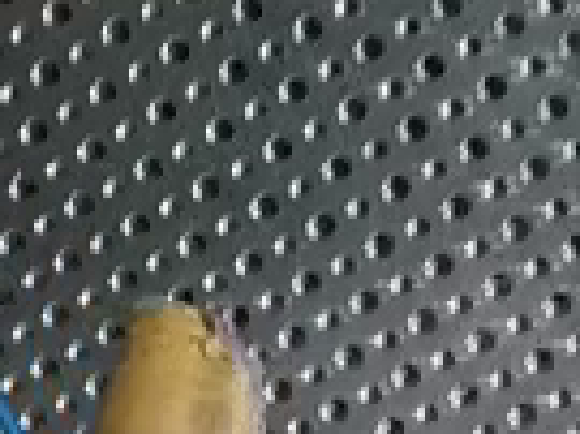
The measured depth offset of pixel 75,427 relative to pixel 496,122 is 74 mm.
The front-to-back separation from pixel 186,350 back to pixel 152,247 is 301 mm.
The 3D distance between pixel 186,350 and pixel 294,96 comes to 279 mm.
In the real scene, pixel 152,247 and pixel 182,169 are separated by 29 mm, point to point.
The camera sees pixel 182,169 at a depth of 426 mm.
